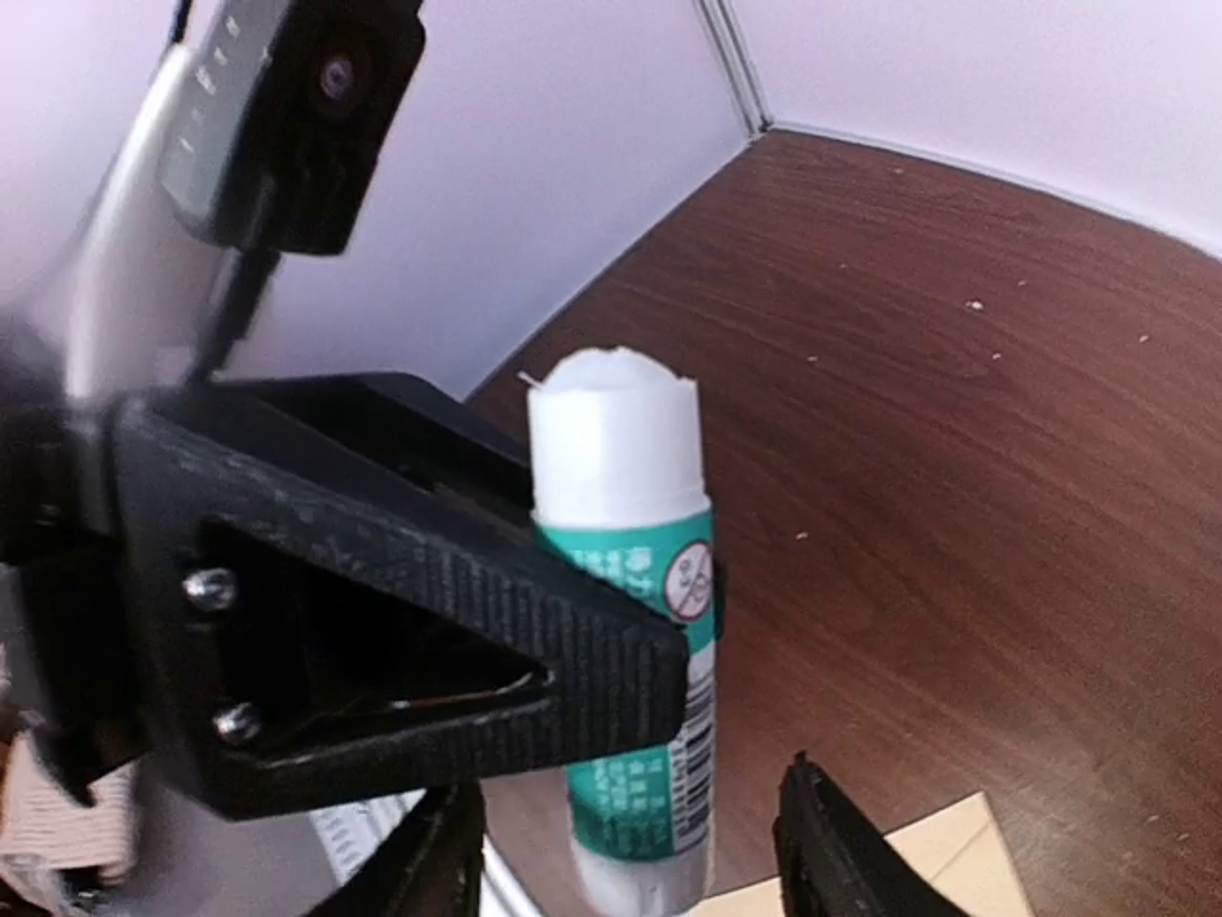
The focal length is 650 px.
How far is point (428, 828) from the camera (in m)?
0.07
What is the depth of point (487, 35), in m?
0.52
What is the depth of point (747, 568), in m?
0.41
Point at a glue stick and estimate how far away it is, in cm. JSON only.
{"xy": [621, 501], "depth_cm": 7.3}
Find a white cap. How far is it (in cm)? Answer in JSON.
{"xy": [617, 463], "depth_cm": 7.3}
